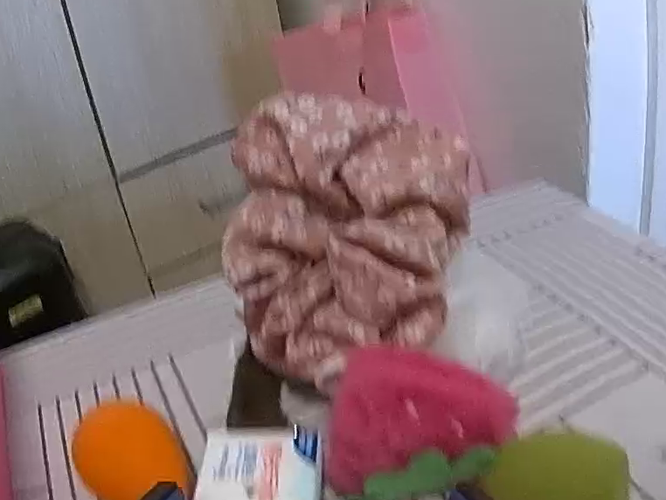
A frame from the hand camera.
1. Wider than 16 cm? I mean the floral pink scrunchie. True or false?
False
2. How far does the floral pink scrunchie at (350, 223) sit from the orange sponge at (127, 448)?
~11.3 cm
